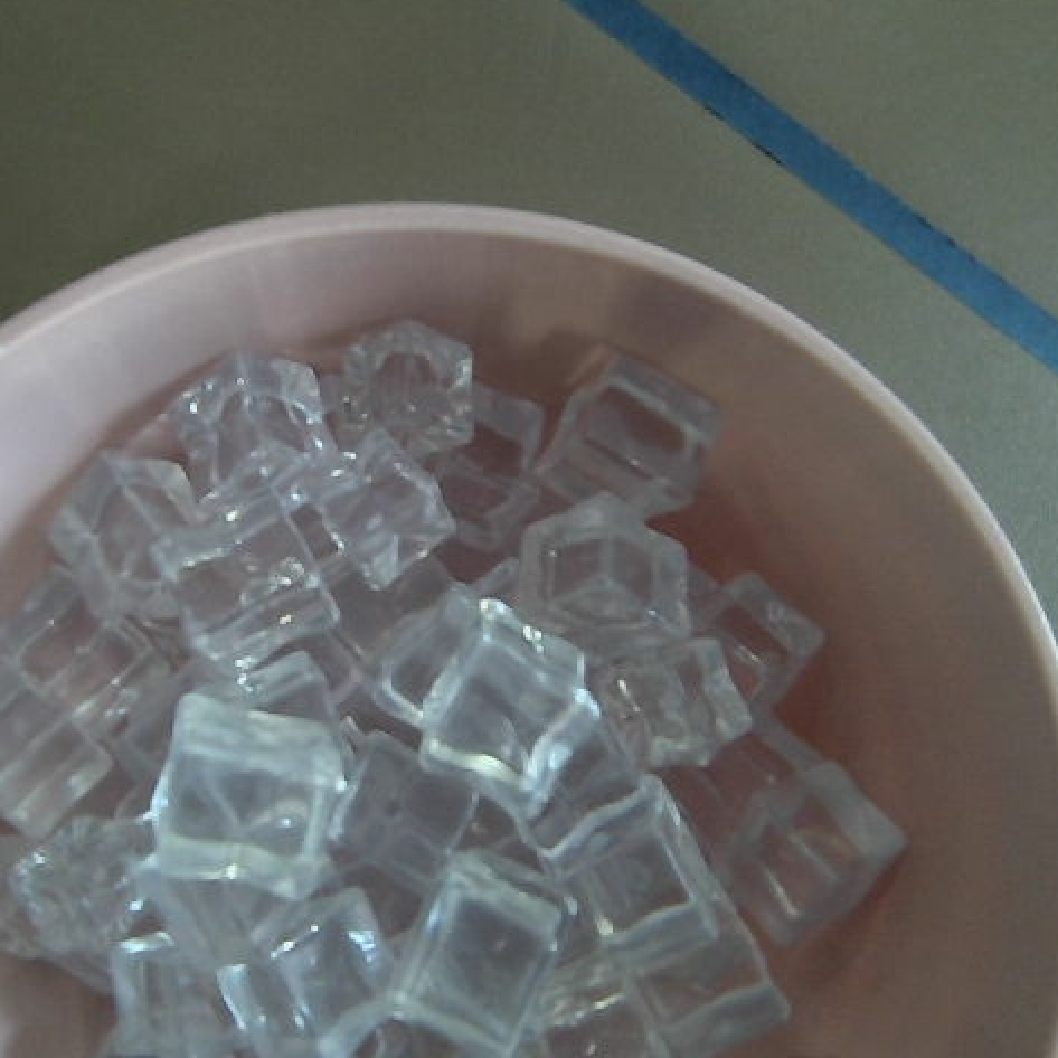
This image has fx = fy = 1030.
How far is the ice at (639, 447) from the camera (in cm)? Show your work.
True size ≈ 2.6 cm
Endpoints: (565, 412), (698, 475)
Size in pixels = √((698 - 565)² + (475 - 412)²) = 147 px
Depth = focal length × true size / size in pixels = 1030 × 2.6 / 147 = 18.2 cm
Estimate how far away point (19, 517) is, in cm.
18.7
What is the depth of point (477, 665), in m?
0.181
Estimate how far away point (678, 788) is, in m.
0.192
